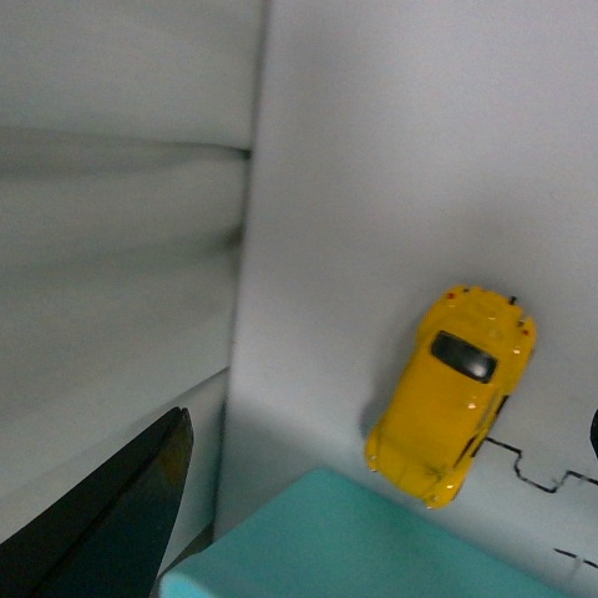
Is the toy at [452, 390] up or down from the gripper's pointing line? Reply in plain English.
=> In the gripper's own frame, pointing straight at the toy at [452, 390] requires the gripper to move down.
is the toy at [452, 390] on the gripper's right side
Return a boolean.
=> True
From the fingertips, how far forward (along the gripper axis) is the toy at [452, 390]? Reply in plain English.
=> Counting only the direction the gripper points, the toy at [452, 390] is ahead of the jaw tips by 2.8 inches.
